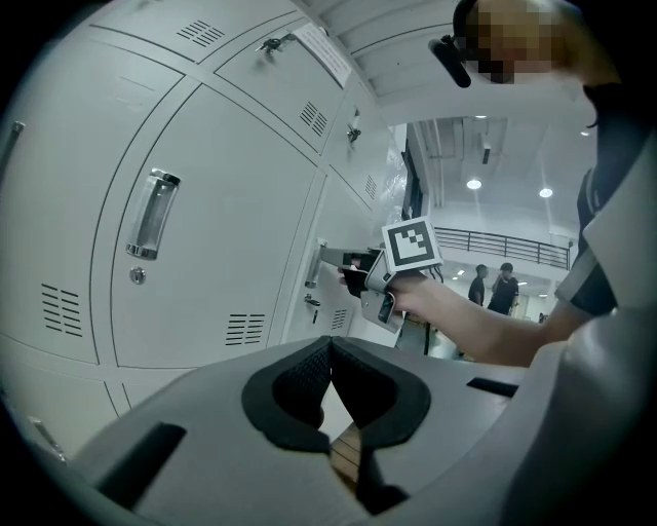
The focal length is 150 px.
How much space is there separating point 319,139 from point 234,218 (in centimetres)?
25.8

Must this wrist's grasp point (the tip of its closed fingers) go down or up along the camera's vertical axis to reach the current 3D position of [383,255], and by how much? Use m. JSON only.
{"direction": "up", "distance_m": 0.059}

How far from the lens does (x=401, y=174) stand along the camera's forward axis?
2.828ft

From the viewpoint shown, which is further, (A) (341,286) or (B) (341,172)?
(A) (341,286)

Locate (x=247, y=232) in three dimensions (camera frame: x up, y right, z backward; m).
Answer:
(0.042, -0.126, -0.225)

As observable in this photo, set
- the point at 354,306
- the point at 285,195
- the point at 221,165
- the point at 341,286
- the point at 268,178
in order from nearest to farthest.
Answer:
the point at 221,165 < the point at 268,178 < the point at 285,195 < the point at 341,286 < the point at 354,306

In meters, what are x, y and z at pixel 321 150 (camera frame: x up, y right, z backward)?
(0.247, -0.015, -0.308)

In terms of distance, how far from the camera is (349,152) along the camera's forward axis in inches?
15.10

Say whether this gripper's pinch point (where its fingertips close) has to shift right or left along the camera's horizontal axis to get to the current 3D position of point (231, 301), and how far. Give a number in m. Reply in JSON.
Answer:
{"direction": "left", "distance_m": 0.162}

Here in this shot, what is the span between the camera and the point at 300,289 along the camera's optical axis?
325 millimetres

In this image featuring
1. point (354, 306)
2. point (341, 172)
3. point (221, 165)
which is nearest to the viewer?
point (221, 165)

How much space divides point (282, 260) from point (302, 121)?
288 mm

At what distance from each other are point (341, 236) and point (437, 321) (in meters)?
0.29

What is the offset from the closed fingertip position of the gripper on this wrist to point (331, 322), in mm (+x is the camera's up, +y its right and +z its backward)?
(-129, -1, -326)

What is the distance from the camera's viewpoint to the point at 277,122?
218 millimetres

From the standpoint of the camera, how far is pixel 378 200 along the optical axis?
55.3cm

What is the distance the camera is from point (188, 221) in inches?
6.19

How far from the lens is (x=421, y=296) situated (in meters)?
0.20

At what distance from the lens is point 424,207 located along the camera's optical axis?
4.72 m

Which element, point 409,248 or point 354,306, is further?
point 354,306

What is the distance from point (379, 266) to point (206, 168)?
270 millimetres

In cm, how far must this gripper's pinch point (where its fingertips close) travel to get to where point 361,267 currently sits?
13.9

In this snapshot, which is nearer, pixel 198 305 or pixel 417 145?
pixel 198 305

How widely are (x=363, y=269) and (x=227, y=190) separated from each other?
9.20 inches

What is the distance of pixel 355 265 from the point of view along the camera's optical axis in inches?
9.46

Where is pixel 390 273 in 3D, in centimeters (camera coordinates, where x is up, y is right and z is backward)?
(-1.8, 8.0, -19.1)

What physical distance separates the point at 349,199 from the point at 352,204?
0.064 ft
